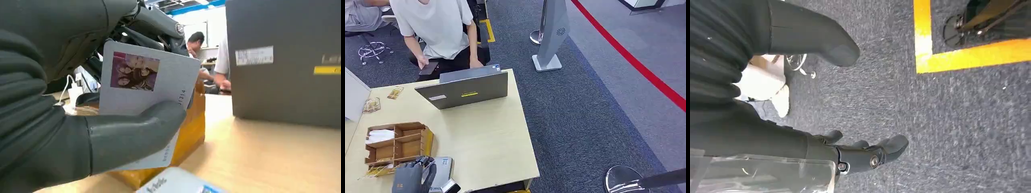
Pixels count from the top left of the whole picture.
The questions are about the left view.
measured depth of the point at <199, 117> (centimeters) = 30
